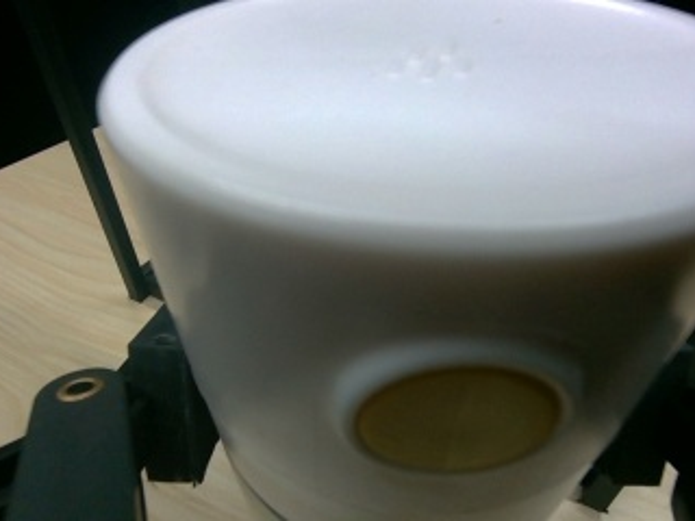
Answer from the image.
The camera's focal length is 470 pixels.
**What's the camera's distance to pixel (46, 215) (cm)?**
36.3 cm.

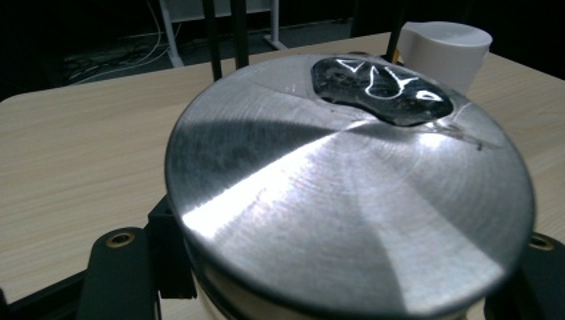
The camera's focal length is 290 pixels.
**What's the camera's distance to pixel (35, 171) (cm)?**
31.1 cm.

